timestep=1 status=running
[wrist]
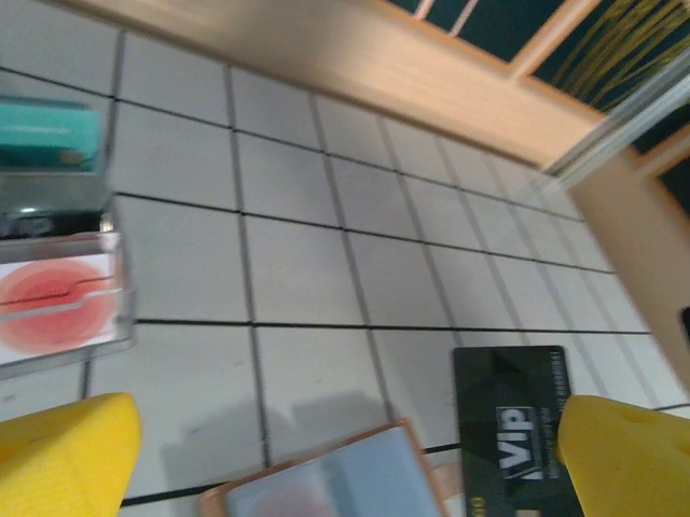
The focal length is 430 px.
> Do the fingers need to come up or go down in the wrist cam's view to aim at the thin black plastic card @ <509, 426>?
down
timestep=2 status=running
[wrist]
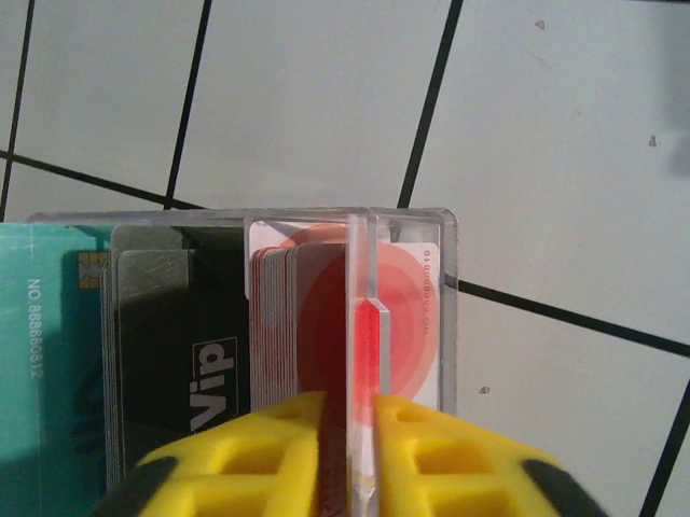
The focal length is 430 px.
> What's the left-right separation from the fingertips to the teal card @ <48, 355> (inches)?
left by 3.3
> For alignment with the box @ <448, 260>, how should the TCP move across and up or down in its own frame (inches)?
right by 1.3, up by 0.3
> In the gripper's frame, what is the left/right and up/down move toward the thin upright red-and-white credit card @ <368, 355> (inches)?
right by 0.2, up by 0.0
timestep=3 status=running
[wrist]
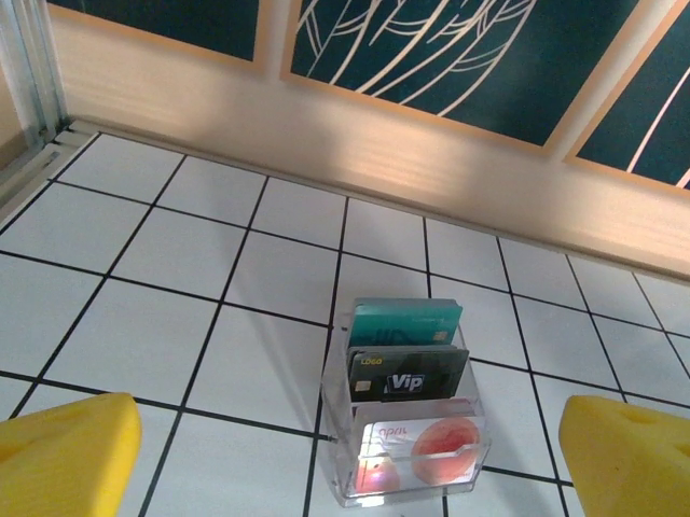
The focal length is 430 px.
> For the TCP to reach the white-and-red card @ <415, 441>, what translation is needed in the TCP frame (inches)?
right by 1.8, down by 6.4, forward by 5.2
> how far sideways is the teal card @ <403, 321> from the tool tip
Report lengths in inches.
right by 1.7
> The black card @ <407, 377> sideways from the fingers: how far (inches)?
right by 1.8
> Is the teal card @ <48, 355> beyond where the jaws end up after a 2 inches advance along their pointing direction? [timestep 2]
no
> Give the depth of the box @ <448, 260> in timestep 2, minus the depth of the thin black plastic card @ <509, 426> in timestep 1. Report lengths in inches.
-1.8
